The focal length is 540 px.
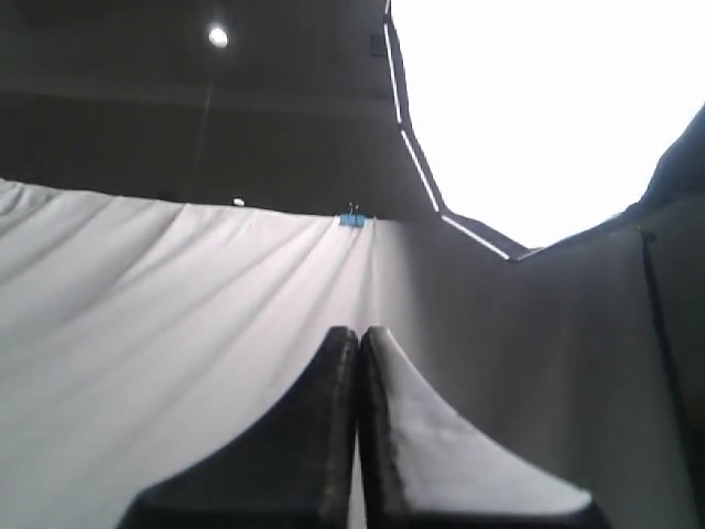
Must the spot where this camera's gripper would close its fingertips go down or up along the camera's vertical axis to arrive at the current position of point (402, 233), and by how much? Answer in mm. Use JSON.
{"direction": "up", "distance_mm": 53}

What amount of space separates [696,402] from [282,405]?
43.39 inches

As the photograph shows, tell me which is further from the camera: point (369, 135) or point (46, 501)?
point (369, 135)

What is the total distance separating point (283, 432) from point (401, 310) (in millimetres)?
980

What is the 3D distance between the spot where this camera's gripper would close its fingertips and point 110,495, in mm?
880

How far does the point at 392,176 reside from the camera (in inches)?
117.21

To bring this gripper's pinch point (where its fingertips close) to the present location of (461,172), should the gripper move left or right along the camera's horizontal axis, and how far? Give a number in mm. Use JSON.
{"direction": "right", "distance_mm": 198}

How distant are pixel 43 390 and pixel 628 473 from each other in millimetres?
961

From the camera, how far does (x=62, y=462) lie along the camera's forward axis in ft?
2.76

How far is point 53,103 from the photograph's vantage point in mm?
3069

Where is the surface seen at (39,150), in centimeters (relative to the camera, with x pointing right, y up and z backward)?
(-166.3, 49.0, -292.2)

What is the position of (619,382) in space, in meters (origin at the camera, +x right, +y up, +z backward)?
(0.473, -0.248, -0.966)

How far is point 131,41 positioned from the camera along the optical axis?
9.575ft

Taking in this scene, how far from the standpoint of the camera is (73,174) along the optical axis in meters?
2.90

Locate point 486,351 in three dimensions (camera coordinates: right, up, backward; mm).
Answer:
(248, -200, -1000)

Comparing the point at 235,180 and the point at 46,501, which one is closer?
the point at 46,501

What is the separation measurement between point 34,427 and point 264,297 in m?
0.42

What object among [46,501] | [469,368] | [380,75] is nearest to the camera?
[46,501]

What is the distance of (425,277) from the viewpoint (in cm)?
107.0

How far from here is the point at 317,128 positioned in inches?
122.64

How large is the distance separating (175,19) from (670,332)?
2658mm

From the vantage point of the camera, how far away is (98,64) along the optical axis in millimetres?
3054

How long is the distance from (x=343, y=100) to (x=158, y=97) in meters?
1.08

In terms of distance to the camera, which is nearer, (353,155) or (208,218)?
(208,218)

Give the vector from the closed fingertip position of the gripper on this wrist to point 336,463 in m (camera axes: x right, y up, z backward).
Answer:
(-0.003, 0.008, 0.055)

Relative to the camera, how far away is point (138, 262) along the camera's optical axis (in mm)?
1021

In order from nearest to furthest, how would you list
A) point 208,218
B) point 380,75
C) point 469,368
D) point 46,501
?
1. point 46,501
2. point 469,368
3. point 208,218
4. point 380,75
